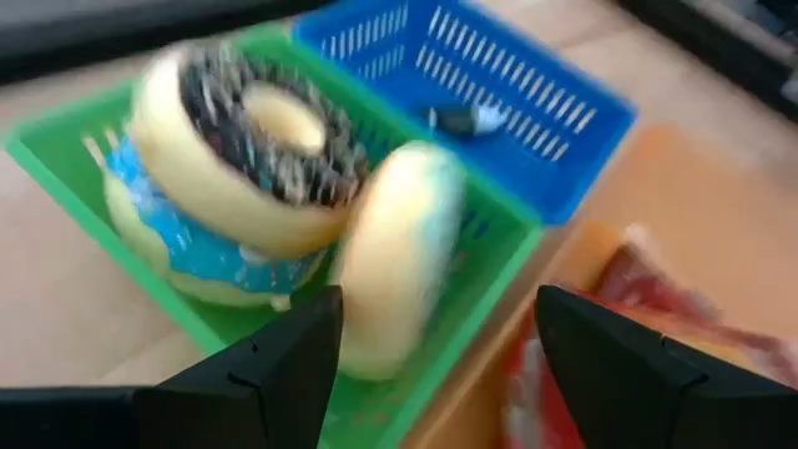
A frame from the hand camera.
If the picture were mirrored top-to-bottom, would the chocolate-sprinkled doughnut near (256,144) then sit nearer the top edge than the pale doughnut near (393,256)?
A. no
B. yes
A.
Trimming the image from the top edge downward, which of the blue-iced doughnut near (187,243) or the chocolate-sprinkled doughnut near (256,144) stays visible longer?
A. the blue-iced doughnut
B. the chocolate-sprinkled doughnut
A.
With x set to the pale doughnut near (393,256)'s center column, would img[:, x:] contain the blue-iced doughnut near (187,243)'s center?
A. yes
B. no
B.
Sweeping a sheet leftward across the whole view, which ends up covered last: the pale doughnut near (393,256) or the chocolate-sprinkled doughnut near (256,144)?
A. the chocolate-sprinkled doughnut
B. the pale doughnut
A.
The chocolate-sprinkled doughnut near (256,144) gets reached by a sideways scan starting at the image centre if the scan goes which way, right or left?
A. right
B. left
B.
